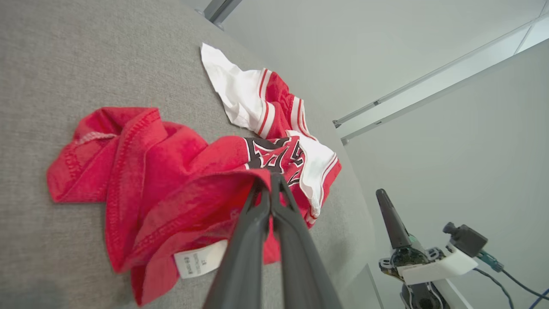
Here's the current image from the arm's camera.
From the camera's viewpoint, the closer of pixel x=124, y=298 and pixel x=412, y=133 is pixel x=124, y=298.
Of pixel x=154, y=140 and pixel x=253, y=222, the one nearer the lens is pixel x=253, y=222.
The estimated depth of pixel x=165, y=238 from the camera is 0.12m.
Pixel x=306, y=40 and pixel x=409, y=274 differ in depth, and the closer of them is pixel x=409, y=274.
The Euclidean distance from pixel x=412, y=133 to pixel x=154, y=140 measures 1.22m.
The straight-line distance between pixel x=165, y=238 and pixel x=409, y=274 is 0.33m.
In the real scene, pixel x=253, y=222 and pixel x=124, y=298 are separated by 0.11m, point to point.
